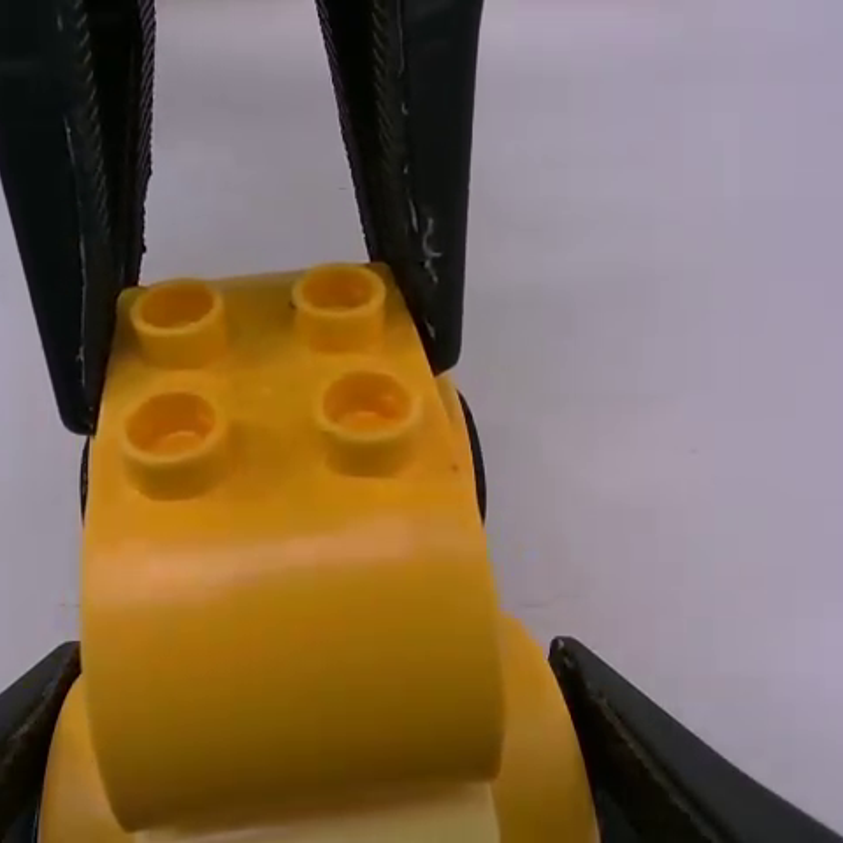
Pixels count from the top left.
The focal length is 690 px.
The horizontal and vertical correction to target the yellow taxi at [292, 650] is 3 mm left and 32 mm up.
